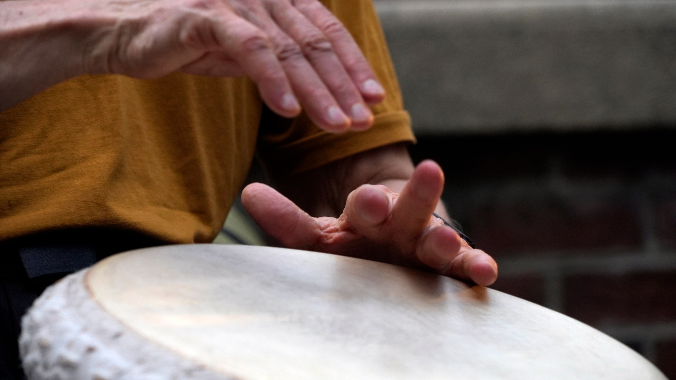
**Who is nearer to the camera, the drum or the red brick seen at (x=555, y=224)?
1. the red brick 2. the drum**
2

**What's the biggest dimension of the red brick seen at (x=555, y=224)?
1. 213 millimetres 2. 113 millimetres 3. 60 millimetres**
1

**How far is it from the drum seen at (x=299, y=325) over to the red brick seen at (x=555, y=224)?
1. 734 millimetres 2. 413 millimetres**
1

